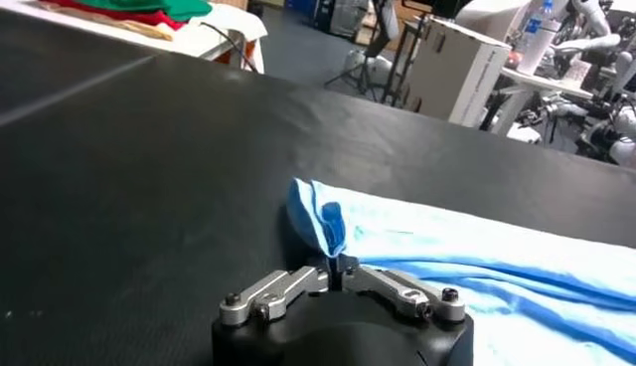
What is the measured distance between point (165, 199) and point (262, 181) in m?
0.07

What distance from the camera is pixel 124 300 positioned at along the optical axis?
160 millimetres

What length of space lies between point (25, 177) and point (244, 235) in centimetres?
14.3

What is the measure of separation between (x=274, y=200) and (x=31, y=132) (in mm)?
184

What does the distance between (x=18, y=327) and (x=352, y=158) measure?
25.7cm

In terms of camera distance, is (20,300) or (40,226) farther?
(40,226)

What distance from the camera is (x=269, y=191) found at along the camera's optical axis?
0.25 meters

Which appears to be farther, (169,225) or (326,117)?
(326,117)

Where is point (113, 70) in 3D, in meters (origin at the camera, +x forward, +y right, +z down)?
(0.334, -0.211, -0.117)

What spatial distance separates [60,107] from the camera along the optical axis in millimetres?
266

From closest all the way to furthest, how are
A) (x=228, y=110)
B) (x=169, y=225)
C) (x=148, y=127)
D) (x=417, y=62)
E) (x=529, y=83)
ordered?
(x=169, y=225) → (x=148, y=127) → (x=228, y=110) → (x=529, y=83) → (x=417, y=62)

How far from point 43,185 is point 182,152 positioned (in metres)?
0.09

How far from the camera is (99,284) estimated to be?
16.4cm

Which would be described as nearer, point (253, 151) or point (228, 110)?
point (253, 151)

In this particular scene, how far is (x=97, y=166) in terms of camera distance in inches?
8.94

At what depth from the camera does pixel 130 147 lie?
250 mm

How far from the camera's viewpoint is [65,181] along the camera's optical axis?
0.689 feet

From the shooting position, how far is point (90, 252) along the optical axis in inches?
6.96

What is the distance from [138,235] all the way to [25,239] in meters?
0.05

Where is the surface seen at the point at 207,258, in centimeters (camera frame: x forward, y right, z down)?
(19.2, -6.6, 4.4)

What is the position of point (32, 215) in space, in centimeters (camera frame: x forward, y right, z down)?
(18.5, -16.4, 1.8)

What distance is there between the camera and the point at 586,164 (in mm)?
464

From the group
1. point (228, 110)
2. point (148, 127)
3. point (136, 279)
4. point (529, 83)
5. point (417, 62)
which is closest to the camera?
point (136, 279)
